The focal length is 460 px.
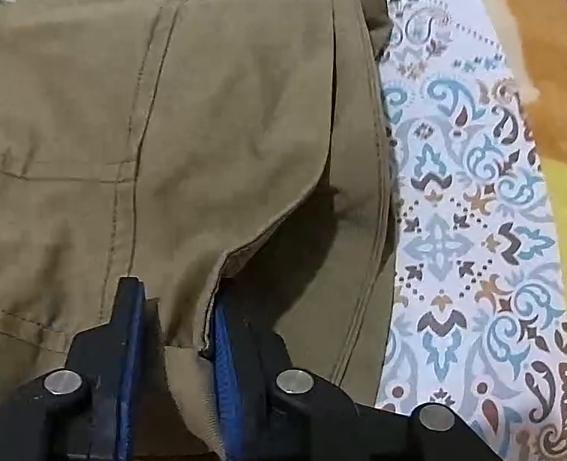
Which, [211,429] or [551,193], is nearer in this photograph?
[211,429]

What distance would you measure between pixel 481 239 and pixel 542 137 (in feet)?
0.193

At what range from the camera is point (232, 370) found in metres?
0.086

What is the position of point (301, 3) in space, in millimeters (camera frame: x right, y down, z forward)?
(11, -91, 173)

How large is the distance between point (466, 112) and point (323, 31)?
6.7 cm

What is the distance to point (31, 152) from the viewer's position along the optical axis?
0.479ft

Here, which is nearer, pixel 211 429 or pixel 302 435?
pixel 302 435

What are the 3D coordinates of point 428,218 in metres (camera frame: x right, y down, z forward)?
(0.052, -0.003, 0.159)

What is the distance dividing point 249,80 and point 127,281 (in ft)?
0.268

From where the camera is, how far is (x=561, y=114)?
0.181 m

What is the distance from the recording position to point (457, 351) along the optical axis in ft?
0.442

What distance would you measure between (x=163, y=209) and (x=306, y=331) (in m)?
0.057

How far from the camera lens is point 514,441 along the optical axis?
0.119m

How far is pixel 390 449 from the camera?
0.073 meters

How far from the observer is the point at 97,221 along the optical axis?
0.137 metres

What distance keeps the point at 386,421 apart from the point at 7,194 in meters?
0.138

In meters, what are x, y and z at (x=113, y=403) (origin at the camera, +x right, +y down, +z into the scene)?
(-0.028, 0.031, 0.073)

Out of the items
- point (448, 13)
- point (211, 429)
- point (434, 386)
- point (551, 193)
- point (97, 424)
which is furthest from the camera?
point (448, 13)

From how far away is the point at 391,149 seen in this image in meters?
0.177

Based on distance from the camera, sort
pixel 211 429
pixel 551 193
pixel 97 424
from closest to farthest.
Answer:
pixel 97 424 → pixel 211 429 → pixel 551 193

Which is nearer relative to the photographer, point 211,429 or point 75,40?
point 211,429

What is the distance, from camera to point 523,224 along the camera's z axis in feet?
0.493
